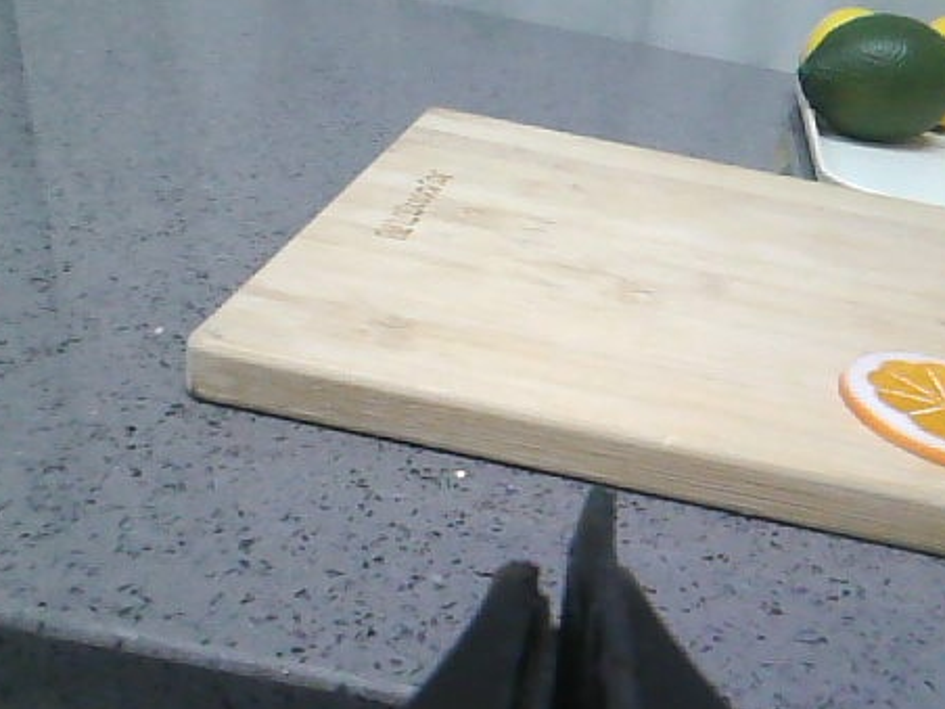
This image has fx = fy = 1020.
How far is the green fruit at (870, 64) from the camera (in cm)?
55.8
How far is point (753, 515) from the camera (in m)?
0.251
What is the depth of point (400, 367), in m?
0.256
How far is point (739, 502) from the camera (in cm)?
24.9
